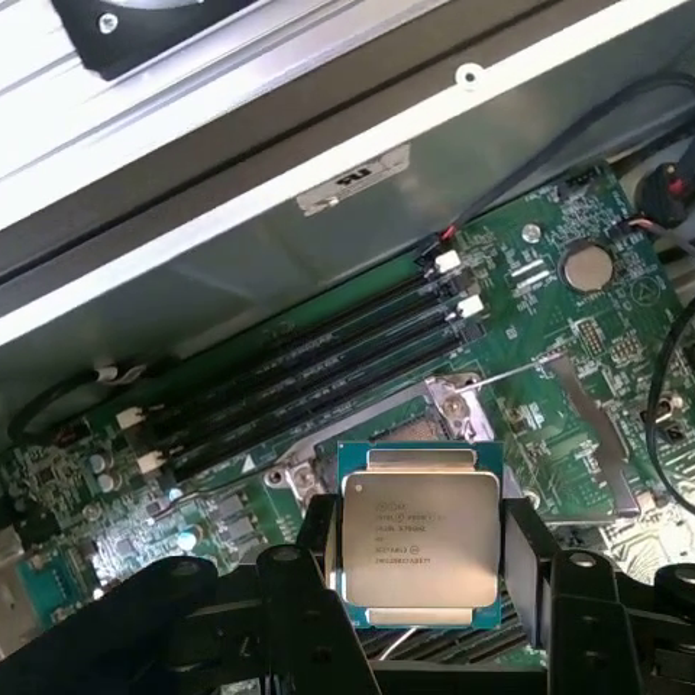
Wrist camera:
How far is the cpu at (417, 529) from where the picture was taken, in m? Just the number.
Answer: 0.138
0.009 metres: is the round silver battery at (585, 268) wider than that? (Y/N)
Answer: Y.
